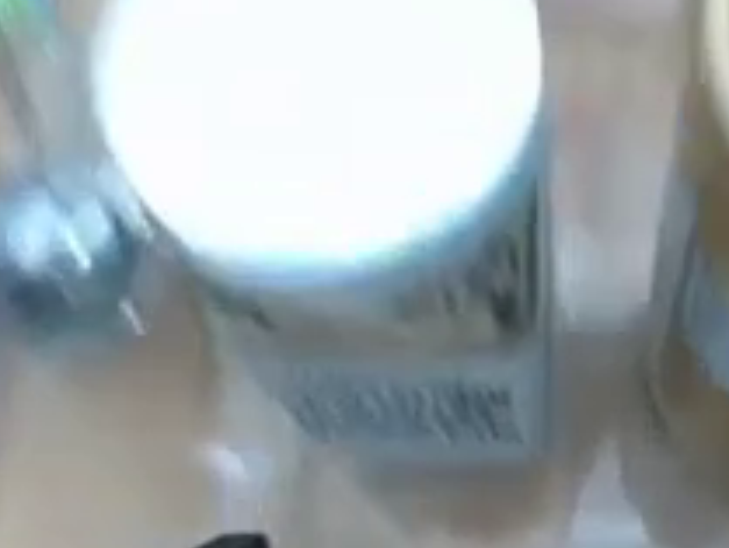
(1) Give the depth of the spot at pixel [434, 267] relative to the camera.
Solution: 4.1 inches.
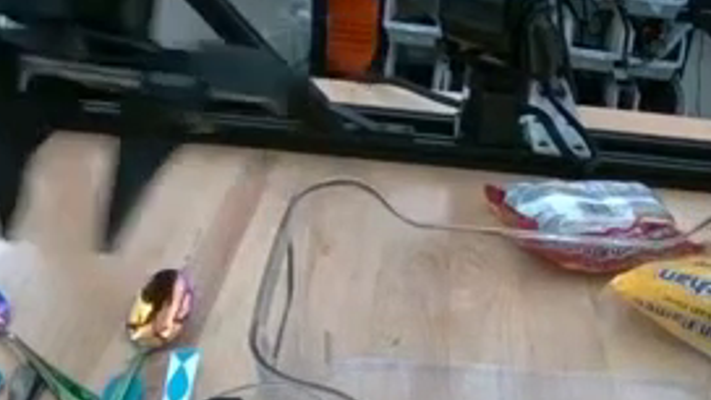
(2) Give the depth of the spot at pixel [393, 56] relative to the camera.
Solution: 97.1 inches.
